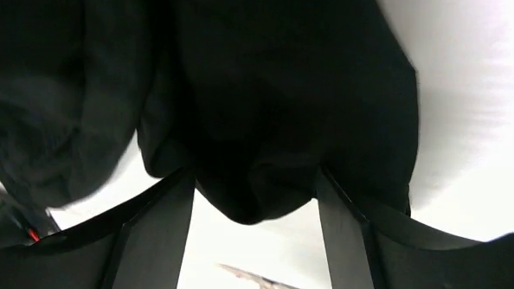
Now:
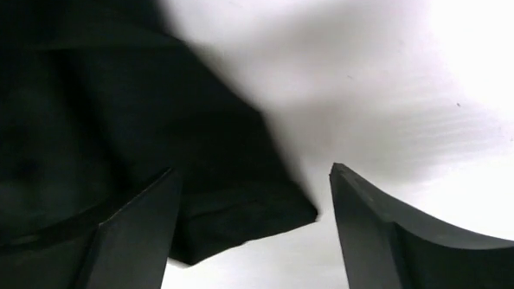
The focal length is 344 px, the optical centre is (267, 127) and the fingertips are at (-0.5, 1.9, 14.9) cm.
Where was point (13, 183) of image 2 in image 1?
[59, 79]
